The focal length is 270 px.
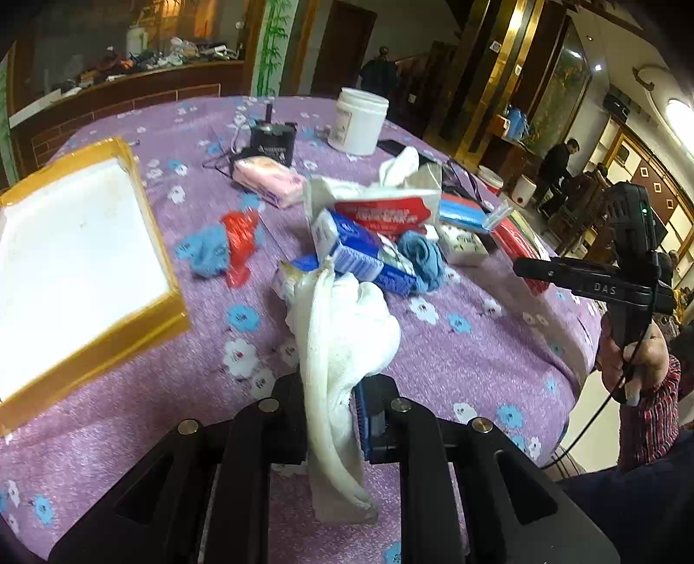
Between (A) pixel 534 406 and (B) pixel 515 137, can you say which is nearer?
(A) pixel 534 406

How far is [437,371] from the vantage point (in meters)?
0.180

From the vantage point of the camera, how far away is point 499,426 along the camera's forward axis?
15.1 centimetres

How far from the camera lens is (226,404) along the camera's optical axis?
0.136 m

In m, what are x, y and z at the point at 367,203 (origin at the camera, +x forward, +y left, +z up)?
(0.193, -0.025, 0.060)

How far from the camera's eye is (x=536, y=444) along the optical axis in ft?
0.457

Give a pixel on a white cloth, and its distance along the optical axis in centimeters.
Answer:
(343, 330), 10.0 centimeters

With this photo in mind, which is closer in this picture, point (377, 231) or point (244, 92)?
point (377, 231)

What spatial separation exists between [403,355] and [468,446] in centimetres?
12.4

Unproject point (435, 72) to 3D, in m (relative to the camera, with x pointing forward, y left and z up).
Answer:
(2.511, -1.343, 2.786)

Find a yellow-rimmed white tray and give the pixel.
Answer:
(74, 256)

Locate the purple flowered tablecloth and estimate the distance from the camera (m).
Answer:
(456,360), 0.188 m

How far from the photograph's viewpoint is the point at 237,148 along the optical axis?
315mm

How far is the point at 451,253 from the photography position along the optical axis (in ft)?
0.861

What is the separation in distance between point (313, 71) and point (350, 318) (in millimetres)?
5184

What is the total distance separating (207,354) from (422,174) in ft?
0.663

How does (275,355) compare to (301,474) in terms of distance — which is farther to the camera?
(275,355)

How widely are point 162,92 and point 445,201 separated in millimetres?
1192

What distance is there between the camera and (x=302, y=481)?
0.380 ft

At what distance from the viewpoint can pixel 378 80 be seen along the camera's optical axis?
2490 mm
